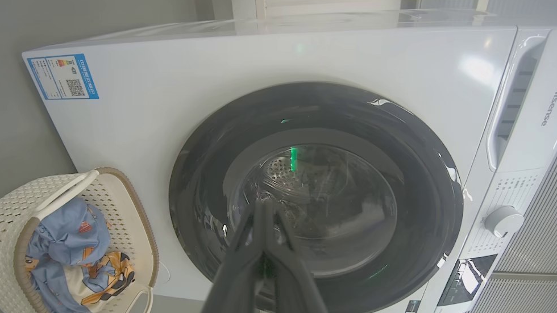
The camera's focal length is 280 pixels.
Measure the straight-line distance from point (535, 92) to point (70, 79). I need it in m.
0.625

Report the point-to-point distance between point (286, 188) and point (228, 185). I need it in m.
0.107

Tell me the distance between point (484, 199) and point (37, 126). I need it in m.
0.716

does point (70, 79) sit further than 0.7m away from the lens
no

I'd like the distance from the camera to point (37, 126). I need it in m.
0.440

When you look at this photo, can you tell me which of the two, point (484, 199) or point (464, 83), is positioned farther away from the camera that took it?
point (484, 199)

